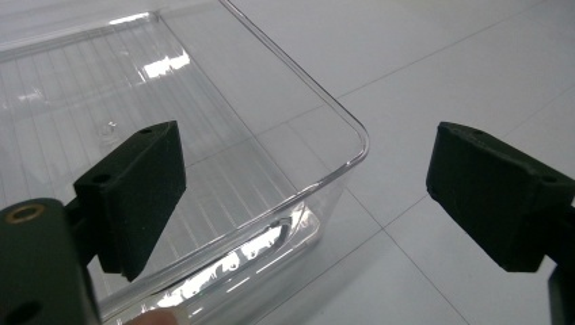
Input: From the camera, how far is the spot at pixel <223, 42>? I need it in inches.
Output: The scene depth at the spot at pixel <223, 42> is 9.7 inches.
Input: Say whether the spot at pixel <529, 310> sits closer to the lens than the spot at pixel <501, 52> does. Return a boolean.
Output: true
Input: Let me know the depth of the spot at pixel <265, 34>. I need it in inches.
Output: The spot at pixel <265, 34> lies at roughly 10.1 inches from the camera.
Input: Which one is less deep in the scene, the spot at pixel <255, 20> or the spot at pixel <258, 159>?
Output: In the depth comparison of the spot at pixel <255, 20> and the spot at pixel <258, 159>, the closer one is the spot at pixel <258, 159>.
